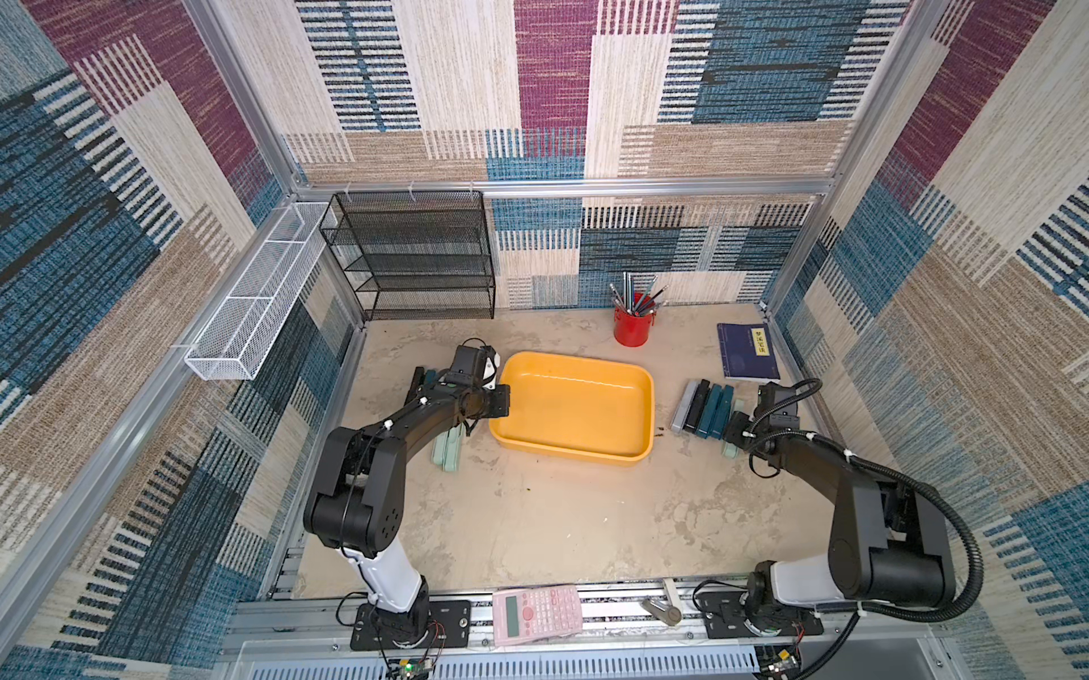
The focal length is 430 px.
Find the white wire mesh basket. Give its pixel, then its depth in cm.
(236, 336), 72.2 cm
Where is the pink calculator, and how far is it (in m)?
(528, 612), 0.751 m
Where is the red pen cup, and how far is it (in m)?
(630, 330), 1.115 m
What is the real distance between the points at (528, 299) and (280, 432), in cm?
68.7
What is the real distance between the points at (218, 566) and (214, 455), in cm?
19.0
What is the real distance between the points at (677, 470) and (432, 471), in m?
0.53
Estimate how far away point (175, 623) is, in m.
0.65
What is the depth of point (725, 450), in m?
0.93
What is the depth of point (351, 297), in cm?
102.8
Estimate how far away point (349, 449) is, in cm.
49.6
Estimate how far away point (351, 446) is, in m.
0.51
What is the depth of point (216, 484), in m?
0.73
